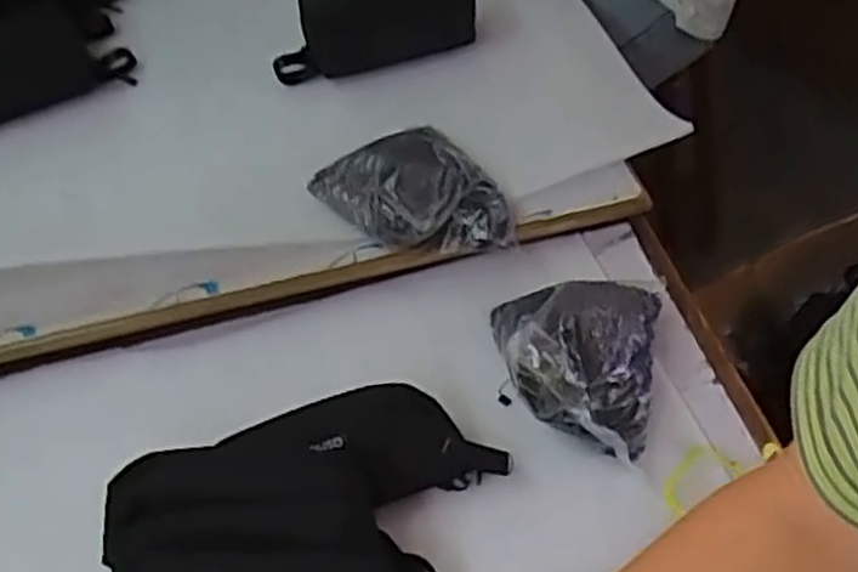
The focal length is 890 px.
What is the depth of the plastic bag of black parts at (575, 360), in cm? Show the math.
Edge pixels: (615, 280), (615, 457)
Physical size ≈ 13.8 cm
Size in pixels = 457 - 280 = 177 px
Depth = focal length · physical size / size in pixels = 890 · 13.8 / 177 = 69.4 cm
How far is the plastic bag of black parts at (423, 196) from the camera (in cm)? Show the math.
Edge pixels: (370, 143), (505, 247)
Physical size ≈ 15.4 cm
Size in pixels = √((505 - 370)² + (247 - 143)²) = 170 px
Depth = focal length · physical size / size in pixels = 890 · 15.4 / 170 = 80.6 cm
